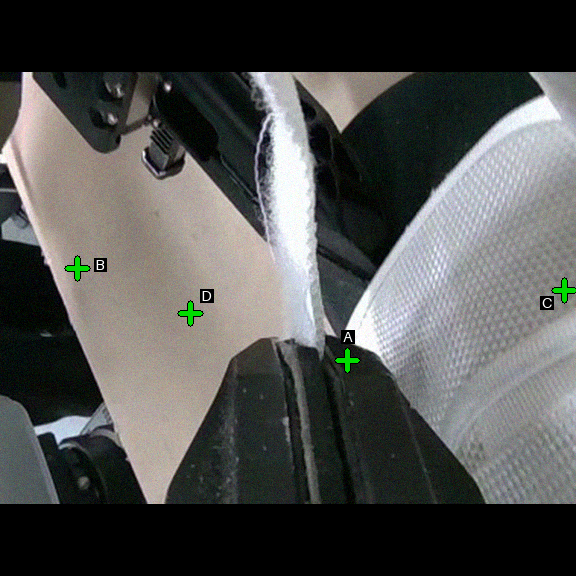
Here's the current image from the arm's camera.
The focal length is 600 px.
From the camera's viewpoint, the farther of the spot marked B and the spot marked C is the spot marked B.
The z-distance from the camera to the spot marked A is 8 centimetres.
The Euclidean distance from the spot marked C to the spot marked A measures 3 centimetres.
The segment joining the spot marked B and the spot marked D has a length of 9 centimetres.
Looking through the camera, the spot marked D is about 23 centimetres away.
